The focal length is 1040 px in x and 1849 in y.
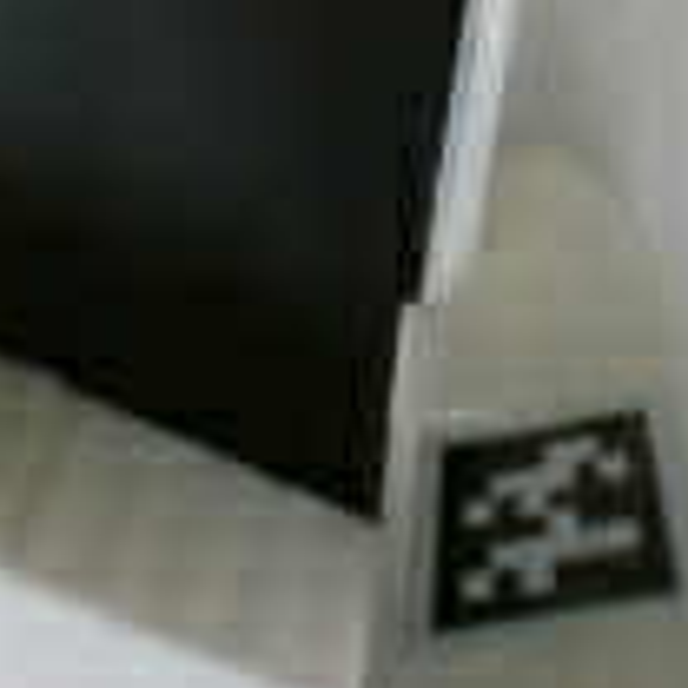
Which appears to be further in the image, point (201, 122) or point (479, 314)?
point (201, 122)

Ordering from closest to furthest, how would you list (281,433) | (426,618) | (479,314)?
(426,618) → (479,314) → (281,433)

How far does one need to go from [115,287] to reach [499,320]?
0.221ft

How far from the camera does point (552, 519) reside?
0.09 meters

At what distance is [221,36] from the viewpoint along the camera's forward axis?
14.9cm

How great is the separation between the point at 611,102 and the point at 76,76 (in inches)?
2.97

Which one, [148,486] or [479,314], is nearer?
[479,314]

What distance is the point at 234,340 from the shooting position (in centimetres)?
15.9

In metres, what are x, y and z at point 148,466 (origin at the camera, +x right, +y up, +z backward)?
(-0.028, -0.010, -0.158)

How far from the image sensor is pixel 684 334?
0.15m

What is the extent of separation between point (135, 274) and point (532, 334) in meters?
0.07

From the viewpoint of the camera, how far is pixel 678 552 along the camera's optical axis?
0.271 feet

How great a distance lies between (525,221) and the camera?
0.13 meters

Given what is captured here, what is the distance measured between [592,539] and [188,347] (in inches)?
3.43

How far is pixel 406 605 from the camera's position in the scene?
85 millimetres

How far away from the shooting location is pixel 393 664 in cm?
8.0

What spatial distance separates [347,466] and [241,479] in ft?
0.05

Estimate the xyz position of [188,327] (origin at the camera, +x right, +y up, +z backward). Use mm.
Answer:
(-23, 1, -160)

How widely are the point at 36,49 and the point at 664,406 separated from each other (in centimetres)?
9.6

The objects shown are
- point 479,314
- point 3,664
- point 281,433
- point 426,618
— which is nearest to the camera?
point 426,618

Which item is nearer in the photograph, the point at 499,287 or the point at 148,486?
the point at 499,287

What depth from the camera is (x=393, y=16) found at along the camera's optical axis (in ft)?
0.48

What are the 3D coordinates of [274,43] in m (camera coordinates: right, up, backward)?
(-0.010, 0.024, -0.148)
